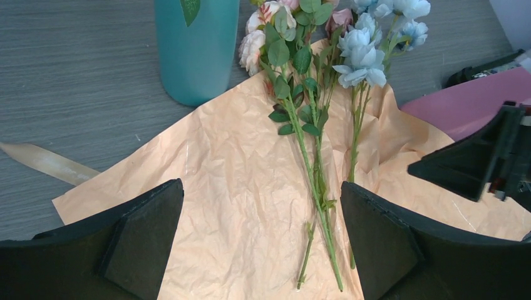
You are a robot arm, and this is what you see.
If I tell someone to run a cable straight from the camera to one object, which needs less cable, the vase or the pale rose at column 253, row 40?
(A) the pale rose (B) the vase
(B)

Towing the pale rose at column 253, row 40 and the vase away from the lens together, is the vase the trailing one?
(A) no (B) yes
(B)

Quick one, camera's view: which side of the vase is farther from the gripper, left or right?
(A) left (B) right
(A)

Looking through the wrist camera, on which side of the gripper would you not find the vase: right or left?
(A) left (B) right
(B)

